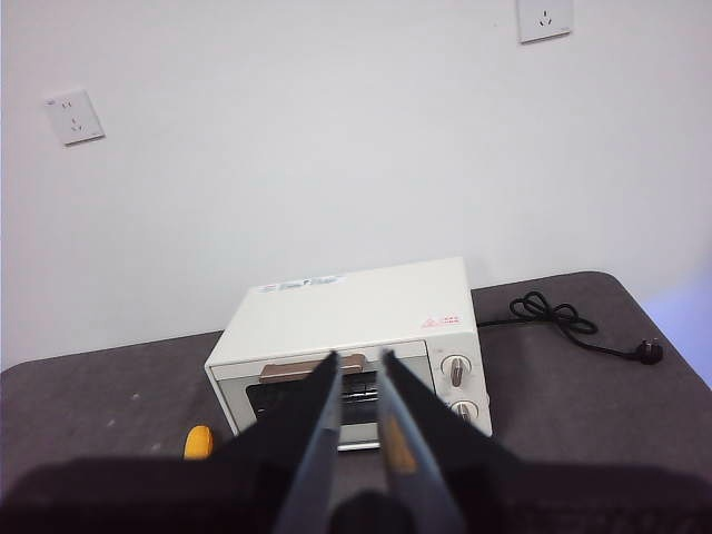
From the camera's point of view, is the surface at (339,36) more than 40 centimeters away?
yep
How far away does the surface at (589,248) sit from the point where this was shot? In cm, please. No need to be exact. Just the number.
103
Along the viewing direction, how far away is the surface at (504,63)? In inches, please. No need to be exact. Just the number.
35
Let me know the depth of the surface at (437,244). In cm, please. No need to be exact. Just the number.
104
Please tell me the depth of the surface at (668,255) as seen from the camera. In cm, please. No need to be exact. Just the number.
103
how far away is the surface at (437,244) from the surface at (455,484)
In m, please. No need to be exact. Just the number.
0.98
